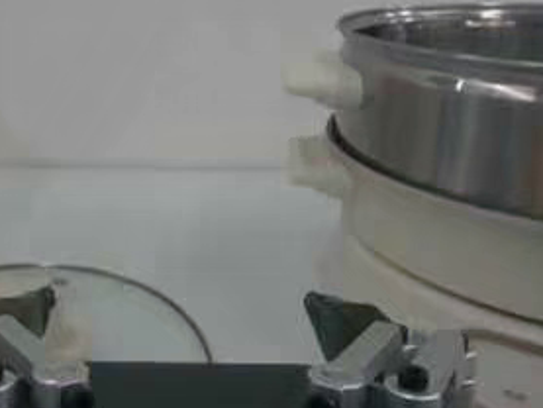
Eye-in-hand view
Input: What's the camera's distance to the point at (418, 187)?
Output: About 346mm.
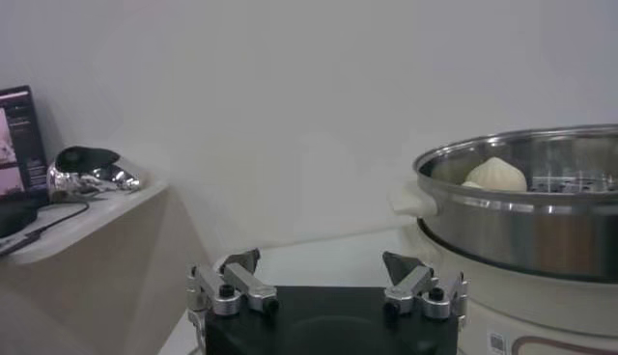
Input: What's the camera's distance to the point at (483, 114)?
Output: About 657mm.
